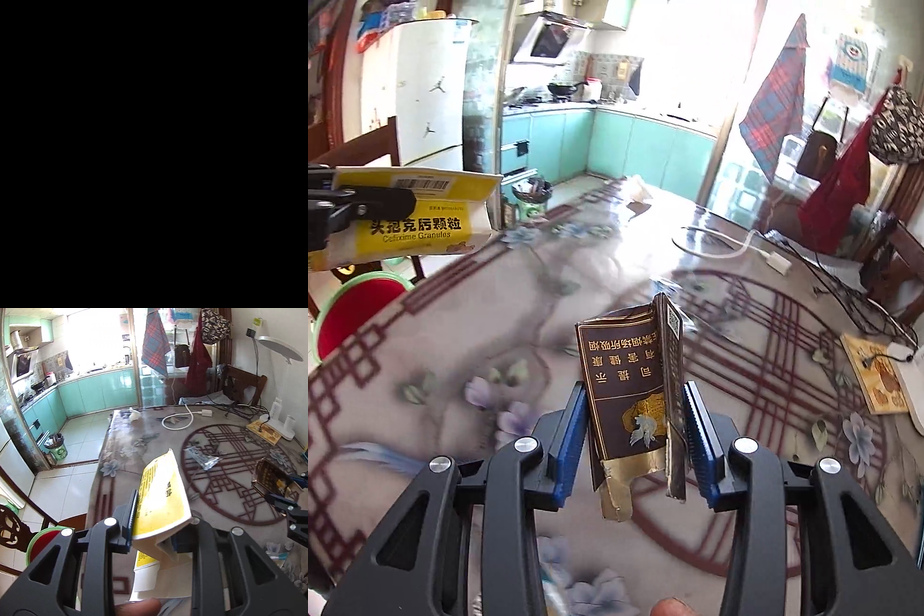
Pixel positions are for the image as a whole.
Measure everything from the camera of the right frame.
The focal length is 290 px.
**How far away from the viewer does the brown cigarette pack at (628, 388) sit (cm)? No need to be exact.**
approx. 11 cm

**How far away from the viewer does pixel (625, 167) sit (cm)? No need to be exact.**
approx. 260 cm

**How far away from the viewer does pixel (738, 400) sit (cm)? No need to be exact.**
approx. 28 cm

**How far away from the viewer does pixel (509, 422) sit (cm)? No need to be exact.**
approx. 23 cm

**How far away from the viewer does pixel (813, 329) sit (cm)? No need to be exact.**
approx. 38 cm

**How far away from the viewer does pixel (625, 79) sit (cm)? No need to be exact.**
approx. 244 cm

